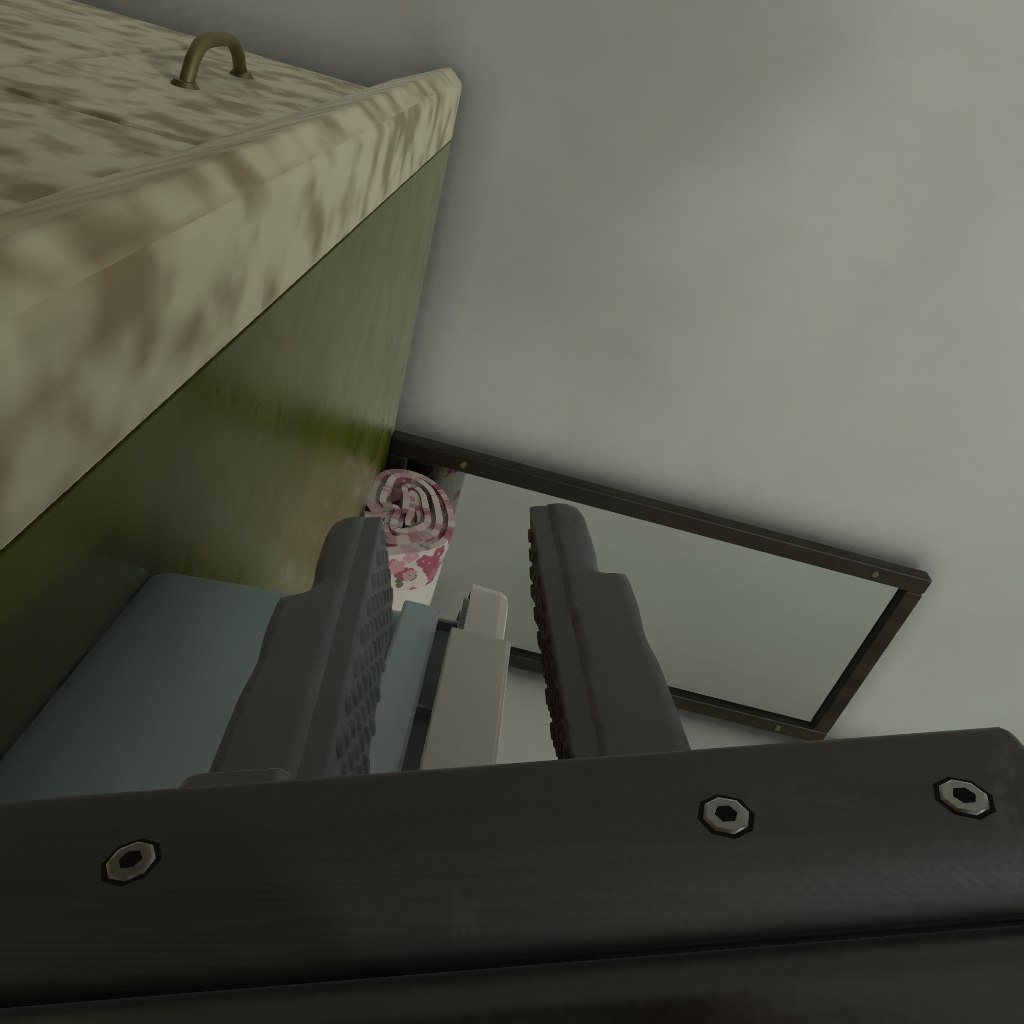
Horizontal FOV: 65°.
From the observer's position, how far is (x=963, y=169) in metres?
0.65

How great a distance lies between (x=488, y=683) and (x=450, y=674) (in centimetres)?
1.0

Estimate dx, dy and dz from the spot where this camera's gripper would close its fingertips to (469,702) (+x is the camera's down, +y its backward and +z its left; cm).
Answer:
(3.9, -3.5, 0.0)

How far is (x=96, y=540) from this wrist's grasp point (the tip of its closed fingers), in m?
0.10

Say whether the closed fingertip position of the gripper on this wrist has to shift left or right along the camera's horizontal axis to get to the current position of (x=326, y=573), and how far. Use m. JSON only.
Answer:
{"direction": "left", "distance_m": 0.021}

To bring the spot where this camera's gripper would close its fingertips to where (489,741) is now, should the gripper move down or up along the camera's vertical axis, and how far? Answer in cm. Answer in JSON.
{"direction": "down", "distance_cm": 4.6}

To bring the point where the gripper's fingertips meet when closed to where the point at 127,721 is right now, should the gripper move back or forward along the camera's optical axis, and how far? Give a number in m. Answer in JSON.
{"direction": "forward", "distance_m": 0.025}

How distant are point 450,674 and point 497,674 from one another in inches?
0.50

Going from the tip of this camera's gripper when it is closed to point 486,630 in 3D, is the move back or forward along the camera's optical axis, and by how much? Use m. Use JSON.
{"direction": "forward", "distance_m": 0.064}

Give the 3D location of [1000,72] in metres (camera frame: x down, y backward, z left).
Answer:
(-0.337, -0.615, -0.375)

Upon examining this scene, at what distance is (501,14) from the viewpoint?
62.2 cm

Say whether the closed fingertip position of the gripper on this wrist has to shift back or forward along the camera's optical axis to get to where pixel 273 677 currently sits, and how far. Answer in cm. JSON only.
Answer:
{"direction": "back", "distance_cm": 5.2}

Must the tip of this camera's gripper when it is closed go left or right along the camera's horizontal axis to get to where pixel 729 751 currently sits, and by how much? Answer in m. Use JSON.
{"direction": "right", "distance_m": 0.031}

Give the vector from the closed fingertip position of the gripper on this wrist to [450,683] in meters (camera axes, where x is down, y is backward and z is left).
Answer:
(0.035, -0.039, 0.005)

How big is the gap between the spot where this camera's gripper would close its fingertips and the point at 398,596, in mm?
559

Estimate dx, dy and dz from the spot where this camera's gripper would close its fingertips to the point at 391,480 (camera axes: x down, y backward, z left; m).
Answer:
(-0.038, -0.592, 0.103)

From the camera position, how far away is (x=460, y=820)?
70mm

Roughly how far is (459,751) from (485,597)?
0.06m

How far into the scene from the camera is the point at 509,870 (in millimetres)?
65

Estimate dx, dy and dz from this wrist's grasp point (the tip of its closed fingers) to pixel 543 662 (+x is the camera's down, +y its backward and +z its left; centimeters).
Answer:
(1.7, 2.5, -1.6)
